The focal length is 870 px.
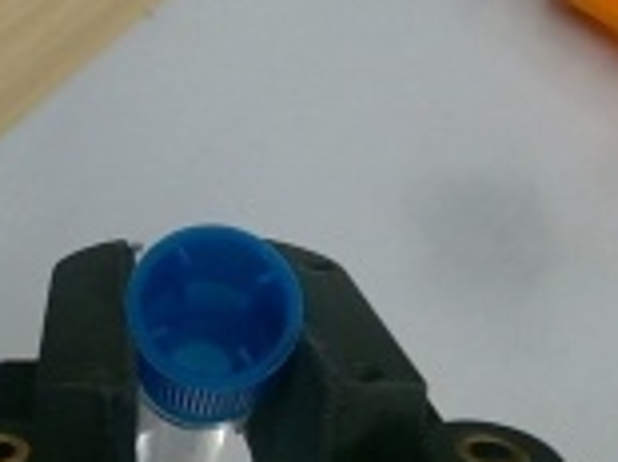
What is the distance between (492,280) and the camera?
329 millimetres

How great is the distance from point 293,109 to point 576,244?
114mm

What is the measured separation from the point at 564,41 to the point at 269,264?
12.89 inches

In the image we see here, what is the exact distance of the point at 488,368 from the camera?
0.312m

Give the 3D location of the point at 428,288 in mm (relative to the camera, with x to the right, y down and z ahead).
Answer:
(40, 21, 322)

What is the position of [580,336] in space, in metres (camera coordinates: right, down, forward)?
(0.091, 0.037, 0.326)

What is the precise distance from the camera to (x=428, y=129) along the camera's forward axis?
14.00 inches

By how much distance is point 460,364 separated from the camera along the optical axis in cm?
31.1

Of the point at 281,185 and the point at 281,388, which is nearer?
the point at 281,388

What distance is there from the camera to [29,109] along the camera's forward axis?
1.137 ft

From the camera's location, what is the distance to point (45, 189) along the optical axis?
307 mm

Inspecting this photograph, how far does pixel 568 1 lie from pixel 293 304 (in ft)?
1.135

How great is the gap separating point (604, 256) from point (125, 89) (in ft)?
0.615

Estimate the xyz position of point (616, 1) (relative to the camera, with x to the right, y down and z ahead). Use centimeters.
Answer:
(11.7, -9.0, 37.9)

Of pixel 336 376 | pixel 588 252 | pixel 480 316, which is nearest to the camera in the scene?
pixel 336 376

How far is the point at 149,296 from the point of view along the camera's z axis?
0.091 metres

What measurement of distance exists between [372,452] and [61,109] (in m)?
0.272

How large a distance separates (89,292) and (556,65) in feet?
1.063

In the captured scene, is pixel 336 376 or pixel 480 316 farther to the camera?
pixel 480 316

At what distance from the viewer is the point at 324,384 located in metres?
0.080

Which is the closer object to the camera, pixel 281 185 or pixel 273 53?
pixel 281 185

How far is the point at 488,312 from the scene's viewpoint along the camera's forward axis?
32.2 cm

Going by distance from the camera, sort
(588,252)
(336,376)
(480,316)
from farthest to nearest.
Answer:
(588,252), (480,316), (336,376)
